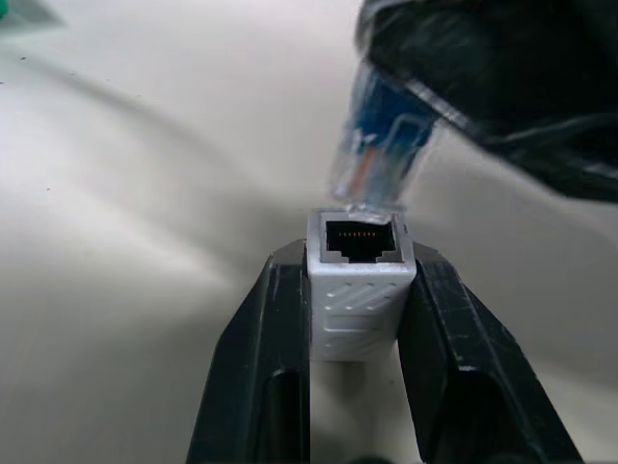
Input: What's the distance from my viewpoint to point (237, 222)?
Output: About 12.0 centimetres from the camera.
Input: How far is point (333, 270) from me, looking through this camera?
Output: Looks like 7.6 centimetres.
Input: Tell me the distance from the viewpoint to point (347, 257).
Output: It's about 7.9 centimetres away.
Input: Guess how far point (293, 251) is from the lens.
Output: 8.4 centimetres from the camera.
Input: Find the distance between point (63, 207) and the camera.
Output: Around 11.5 centimetres.
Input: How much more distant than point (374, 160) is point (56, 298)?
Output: It's 3.1 centimetres deeper.
